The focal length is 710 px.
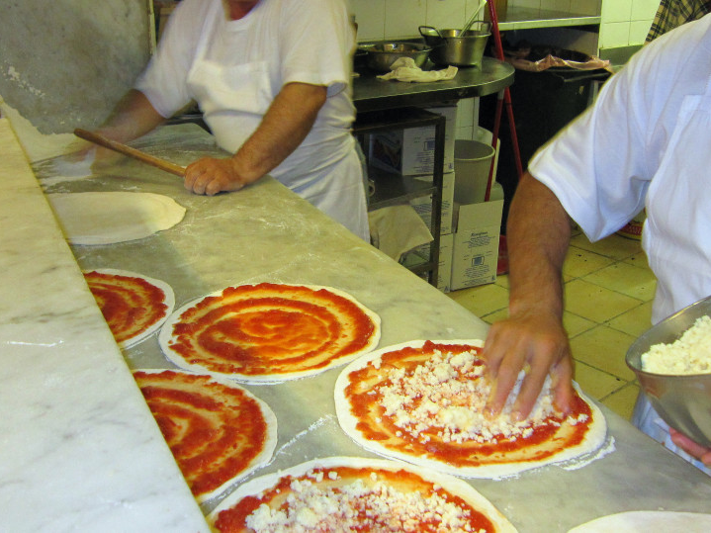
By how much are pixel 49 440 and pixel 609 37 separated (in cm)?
505

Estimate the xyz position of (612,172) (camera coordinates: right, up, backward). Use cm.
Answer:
(53, 20, -150)

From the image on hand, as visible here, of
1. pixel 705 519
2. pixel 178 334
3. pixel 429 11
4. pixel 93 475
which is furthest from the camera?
pixel 429 11

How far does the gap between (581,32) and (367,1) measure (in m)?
1.62

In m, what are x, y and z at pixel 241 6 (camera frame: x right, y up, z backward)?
(-0.38, 0.86, -2.32)

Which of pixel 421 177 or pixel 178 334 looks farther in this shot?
pixel 421 177

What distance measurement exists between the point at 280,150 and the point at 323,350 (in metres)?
1.02

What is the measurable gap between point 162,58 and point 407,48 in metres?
1.82

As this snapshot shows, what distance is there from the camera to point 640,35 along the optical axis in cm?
509

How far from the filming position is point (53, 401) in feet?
2.22

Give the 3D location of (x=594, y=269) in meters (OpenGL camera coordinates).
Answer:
(1.45, -0.02, -4.36)

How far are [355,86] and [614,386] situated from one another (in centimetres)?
182

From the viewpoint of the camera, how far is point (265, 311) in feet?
4.78

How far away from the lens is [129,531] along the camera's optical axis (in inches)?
20.8

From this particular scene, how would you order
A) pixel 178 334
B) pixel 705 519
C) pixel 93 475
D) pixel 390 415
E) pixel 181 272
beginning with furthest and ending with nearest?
pixel 181 272
pixel 178 334
pixel 390 415
pixel 705 519
pixel 93 475

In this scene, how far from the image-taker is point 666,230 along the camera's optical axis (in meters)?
1.38

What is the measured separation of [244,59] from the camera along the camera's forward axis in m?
2.35

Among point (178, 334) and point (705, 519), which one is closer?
point (705, 519)

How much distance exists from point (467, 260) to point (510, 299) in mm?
2714

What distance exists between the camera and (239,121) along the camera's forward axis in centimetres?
241

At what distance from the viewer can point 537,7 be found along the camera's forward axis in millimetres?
5030

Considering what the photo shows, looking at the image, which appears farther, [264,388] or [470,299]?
[470,299]

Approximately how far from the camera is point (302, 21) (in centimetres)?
220
